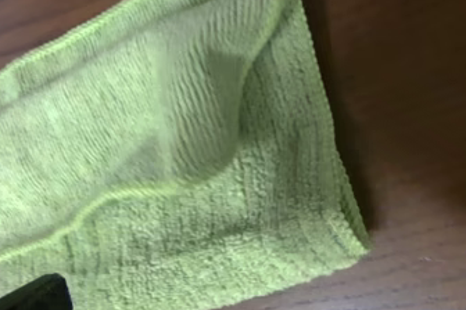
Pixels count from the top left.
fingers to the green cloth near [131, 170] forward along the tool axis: 7 centimeters
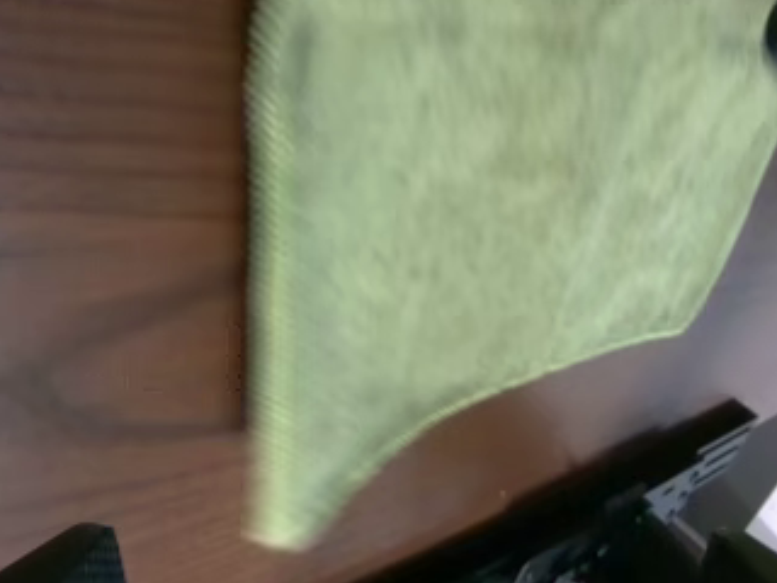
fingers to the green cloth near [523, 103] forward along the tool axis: 18 centimeters
